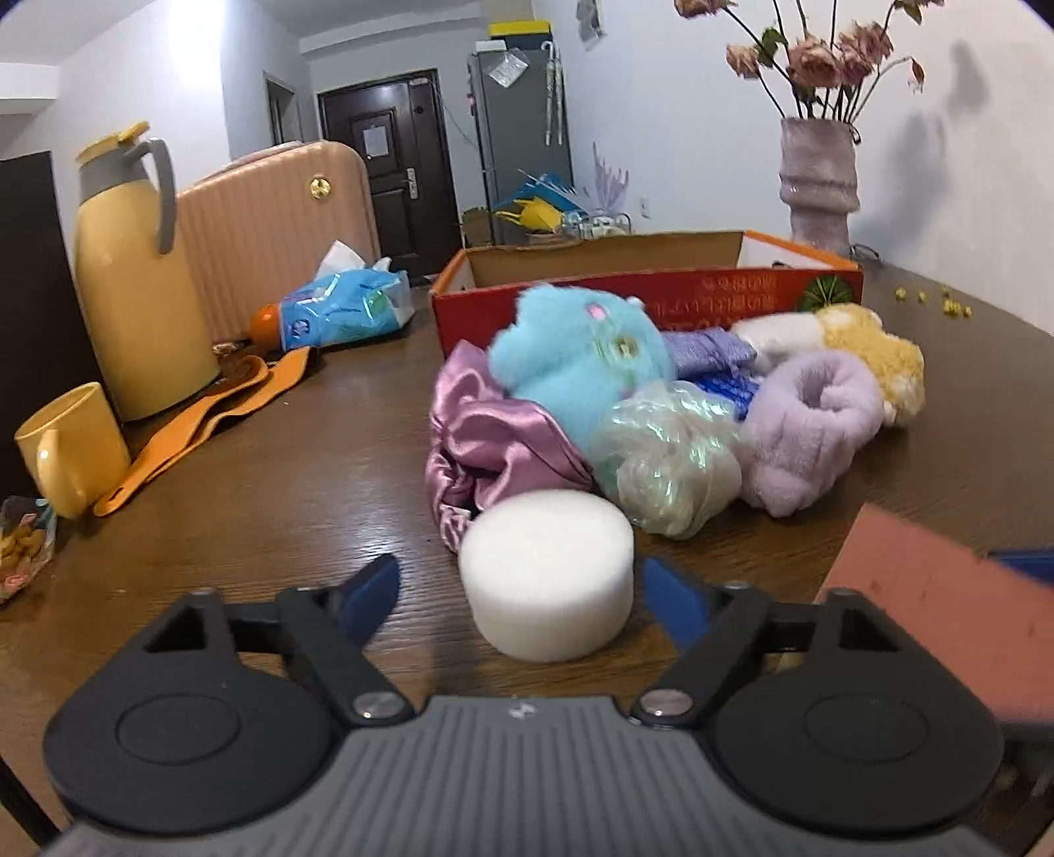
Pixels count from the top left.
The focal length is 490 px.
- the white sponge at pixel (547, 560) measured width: 0.056 meters
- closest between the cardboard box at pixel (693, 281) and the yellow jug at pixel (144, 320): the cardboard box
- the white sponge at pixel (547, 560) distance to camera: 0.153 meters
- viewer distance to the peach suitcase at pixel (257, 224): 0.504 meters
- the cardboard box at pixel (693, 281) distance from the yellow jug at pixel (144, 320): 0.501 meters
